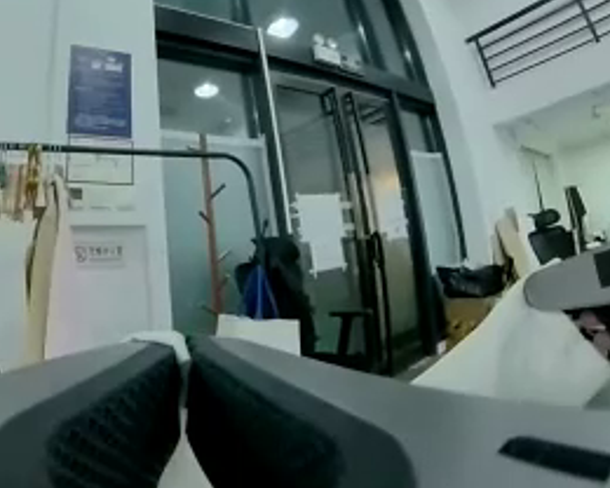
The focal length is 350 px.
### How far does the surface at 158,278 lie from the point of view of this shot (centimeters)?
150 centimeters

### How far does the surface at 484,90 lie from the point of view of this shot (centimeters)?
497 centimeters

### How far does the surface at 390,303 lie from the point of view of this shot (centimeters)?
327 centimeters

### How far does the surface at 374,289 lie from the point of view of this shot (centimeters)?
307 centimeters

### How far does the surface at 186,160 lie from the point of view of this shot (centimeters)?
200 centimeters

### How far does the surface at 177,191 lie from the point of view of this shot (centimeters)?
194 centimeters

